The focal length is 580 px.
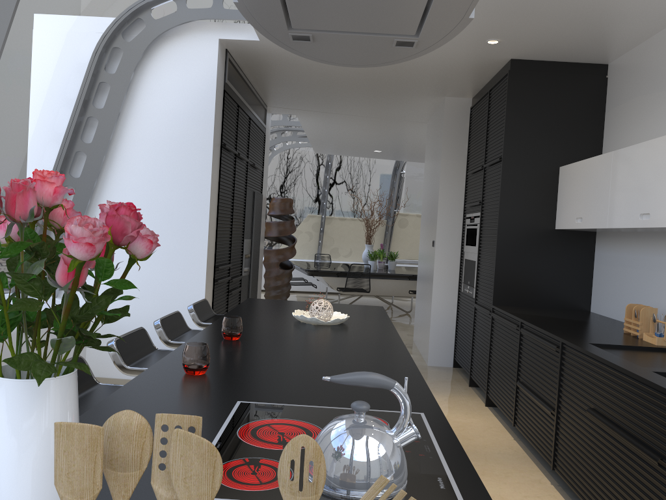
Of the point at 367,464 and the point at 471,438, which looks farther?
the point at 471,438

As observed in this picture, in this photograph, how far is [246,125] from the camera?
6.05m

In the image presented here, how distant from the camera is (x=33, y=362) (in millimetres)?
769

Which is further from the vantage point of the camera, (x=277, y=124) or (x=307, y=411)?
(x=277, y=124)

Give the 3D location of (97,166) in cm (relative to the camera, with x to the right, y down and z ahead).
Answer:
(-191, -68, 468)

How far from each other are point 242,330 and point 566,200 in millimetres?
3060

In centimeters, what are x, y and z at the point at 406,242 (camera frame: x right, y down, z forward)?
(171, -17, 1347)

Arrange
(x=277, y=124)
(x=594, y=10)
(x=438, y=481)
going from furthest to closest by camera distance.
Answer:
1. (x=277, y=124)
2. (x=594, y=10)
3. (x=438, y=481)

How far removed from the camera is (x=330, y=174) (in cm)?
1235

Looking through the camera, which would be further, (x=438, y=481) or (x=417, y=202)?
(x=417, y=202)

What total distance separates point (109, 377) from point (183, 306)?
86cm

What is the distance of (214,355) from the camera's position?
2347mm

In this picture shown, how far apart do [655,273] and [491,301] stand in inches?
52.6

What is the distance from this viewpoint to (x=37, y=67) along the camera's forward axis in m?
3.95

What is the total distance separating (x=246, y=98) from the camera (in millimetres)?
6842

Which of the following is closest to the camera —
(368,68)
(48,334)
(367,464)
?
(48,334)

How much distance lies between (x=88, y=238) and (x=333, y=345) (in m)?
2.04

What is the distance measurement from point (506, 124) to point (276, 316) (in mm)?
2623

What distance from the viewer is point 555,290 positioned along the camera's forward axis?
4803 millimetres

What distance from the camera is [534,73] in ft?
15.6

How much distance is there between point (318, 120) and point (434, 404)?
21.4 ft

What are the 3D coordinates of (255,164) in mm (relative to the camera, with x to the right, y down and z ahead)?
(-876, -964, 6504)

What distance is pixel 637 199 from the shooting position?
3483 millimetres
